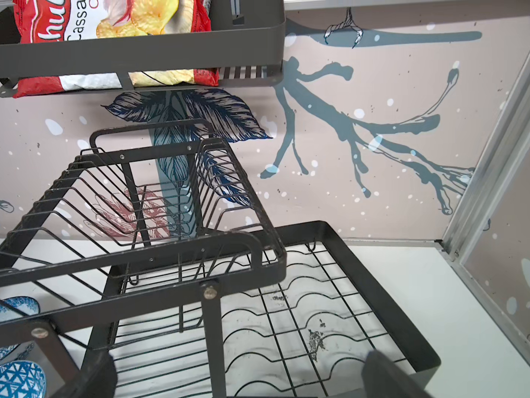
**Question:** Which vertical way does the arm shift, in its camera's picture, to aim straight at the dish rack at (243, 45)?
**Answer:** Up.

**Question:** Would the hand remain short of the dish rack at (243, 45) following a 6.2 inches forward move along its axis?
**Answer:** Yep.

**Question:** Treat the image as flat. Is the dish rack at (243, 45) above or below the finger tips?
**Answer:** Above.

